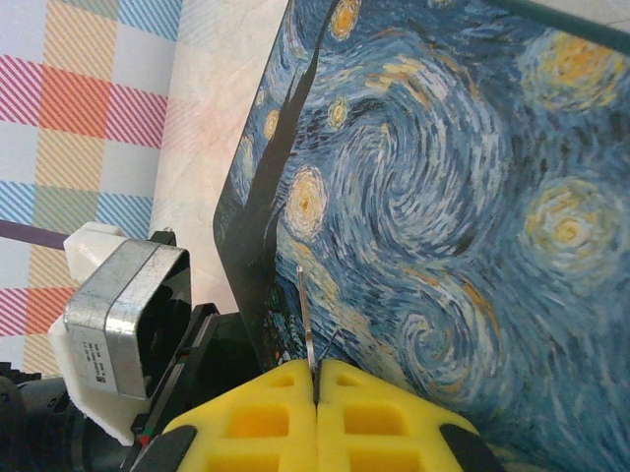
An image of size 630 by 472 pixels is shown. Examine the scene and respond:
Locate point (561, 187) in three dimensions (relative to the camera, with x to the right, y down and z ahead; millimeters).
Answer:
(40, -8, 61)

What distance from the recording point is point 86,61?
570mm

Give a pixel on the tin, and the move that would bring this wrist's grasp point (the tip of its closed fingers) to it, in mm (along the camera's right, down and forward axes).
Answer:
[443,197], offset (26, -43, -13)

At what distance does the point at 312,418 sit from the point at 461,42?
0.077m

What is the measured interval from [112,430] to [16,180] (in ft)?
1.916

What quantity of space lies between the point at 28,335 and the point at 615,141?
81.3 cm

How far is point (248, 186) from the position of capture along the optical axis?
15.8 cm

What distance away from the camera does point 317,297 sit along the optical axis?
0.115m

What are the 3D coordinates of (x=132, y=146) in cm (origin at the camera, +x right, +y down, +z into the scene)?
(-29.6, -15.2, 64.0)

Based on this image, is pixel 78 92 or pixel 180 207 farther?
pixel 78 92

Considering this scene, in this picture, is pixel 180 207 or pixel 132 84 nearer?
pixel 180 207

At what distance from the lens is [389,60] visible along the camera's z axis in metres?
0.095

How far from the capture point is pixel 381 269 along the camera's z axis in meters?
0.094

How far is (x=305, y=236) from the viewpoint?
0.122 metres

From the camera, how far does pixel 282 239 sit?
0.439 ft

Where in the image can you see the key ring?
(306,315)

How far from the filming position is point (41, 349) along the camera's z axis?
26.35 inches

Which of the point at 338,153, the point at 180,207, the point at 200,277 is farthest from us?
the point at 180,207

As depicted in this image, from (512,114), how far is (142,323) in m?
0.110
